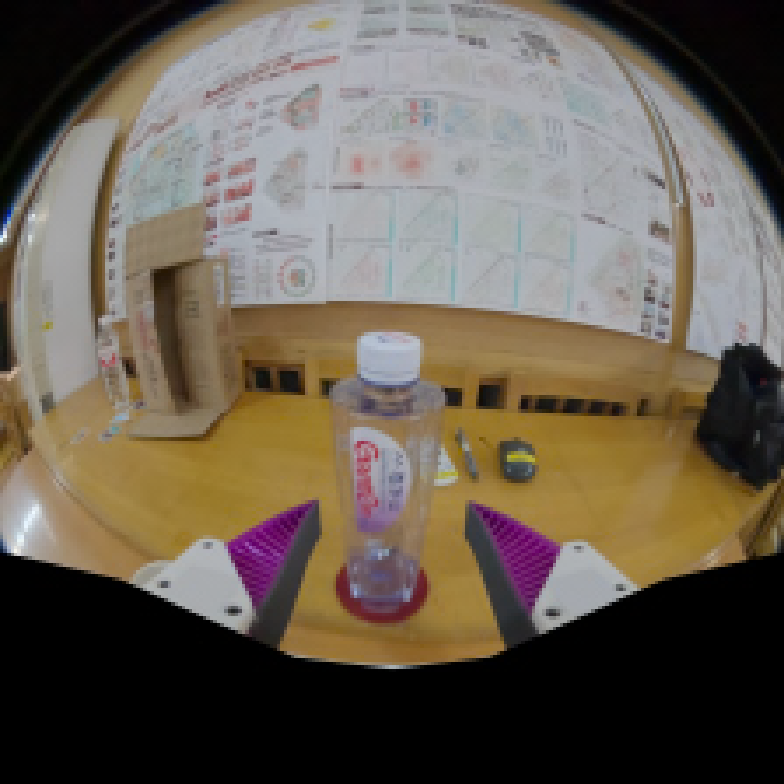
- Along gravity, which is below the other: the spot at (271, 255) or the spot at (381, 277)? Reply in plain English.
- The spot at (381, 277) is lower.
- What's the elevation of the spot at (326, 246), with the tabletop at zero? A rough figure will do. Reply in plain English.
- Its height is 306 millimeters.
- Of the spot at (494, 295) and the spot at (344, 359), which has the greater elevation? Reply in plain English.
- It's the spot at (494, 295).
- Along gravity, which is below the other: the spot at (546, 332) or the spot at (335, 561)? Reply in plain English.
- It's the spot at (335, 561).
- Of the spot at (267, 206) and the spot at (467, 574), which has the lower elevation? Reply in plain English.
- It's the spot at (467, 574).
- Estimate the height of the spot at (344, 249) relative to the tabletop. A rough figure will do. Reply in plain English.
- Its height is 298 millimeters.
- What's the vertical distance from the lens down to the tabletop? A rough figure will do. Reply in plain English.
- The camera is at 276 millimeters.
